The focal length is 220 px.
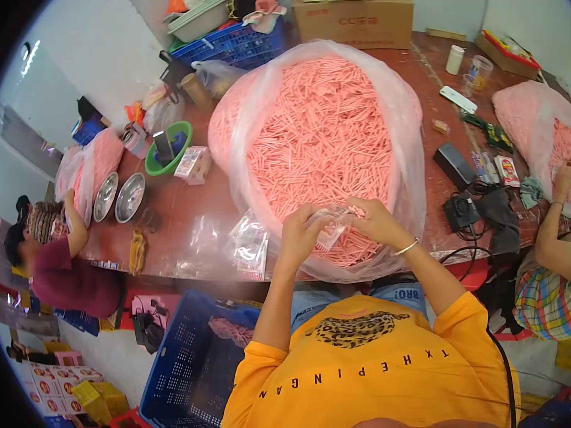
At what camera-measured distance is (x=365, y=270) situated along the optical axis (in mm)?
407

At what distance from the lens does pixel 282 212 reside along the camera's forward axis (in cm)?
50.6

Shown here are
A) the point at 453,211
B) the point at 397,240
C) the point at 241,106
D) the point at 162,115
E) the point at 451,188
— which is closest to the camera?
the point at 397,240

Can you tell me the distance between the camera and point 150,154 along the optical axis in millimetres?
707

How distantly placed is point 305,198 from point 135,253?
629mm

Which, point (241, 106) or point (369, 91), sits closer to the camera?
point (369, 91)

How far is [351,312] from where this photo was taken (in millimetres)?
400

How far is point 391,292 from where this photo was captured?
21.35 inches

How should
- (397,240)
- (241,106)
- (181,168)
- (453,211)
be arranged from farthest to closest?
(181,168), (241,106), (453,211), (397,240)

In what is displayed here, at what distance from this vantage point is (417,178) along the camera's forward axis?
39.9cm

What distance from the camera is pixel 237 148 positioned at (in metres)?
0.512

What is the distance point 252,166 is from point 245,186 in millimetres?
51

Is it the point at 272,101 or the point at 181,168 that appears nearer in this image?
the point at 272,101

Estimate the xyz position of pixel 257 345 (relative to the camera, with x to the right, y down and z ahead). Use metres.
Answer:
(-0.060, 0.246, 0.357)

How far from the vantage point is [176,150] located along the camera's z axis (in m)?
0.669

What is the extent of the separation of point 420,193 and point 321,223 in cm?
22.9

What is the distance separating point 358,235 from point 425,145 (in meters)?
0.339

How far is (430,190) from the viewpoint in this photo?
46.7 centimetres

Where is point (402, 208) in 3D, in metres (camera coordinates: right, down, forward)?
(0.259, -0.013, 0.438)

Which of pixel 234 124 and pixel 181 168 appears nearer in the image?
pixel 234 124

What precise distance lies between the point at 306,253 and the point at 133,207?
29.92 inches

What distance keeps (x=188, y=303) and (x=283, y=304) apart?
1.817 ft

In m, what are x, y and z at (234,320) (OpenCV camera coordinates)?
(-0.221, 0.440, 0.819)
